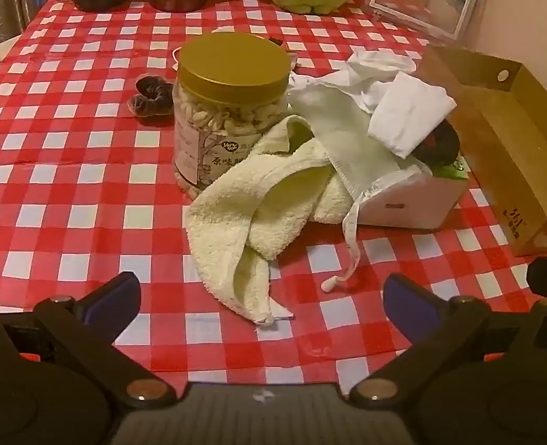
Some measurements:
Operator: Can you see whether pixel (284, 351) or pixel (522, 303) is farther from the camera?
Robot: Pixel (522, 303).
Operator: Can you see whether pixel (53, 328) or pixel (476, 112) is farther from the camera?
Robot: Pixel (476, 112).
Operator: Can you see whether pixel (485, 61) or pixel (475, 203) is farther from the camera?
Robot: Pixel (485, 61).
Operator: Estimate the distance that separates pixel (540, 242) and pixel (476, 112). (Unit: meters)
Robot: 0.172 m.
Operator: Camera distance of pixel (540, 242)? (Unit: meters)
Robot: 0.346 m.
